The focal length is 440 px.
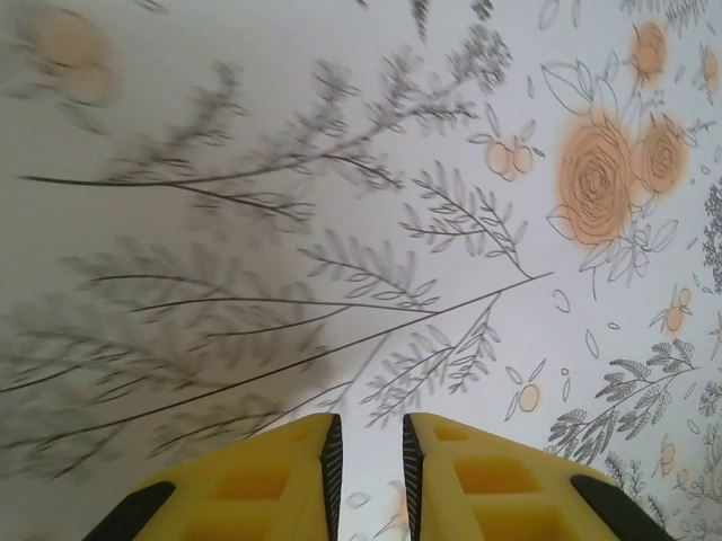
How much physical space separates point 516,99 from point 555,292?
0.206 feet

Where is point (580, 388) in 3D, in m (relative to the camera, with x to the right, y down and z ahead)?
(0.077, 0.042, 0.156)

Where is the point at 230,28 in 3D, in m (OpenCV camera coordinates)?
(-0.028, -0.050, 0.090)

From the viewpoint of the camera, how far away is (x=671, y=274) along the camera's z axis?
0.18 m

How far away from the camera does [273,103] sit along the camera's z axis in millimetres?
95

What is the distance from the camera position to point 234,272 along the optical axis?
94 millimetres

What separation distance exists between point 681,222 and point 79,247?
0.689ft

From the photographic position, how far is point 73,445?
8.2 cm

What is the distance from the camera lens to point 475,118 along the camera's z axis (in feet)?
0.40

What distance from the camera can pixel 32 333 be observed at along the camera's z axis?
78 mm

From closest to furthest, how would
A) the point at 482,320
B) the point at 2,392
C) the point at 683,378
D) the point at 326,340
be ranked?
the point at 2,392, the point at 326,340, the point at 482,320, the point at 683,378

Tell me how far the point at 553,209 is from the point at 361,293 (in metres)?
0.07

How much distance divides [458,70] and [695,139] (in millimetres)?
128

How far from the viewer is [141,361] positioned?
8.7cm

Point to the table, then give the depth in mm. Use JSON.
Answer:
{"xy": [339, 169], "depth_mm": 104}

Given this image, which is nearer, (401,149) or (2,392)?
(2,392)

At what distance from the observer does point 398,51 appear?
109 mm

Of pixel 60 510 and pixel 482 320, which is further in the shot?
pixel 482 320
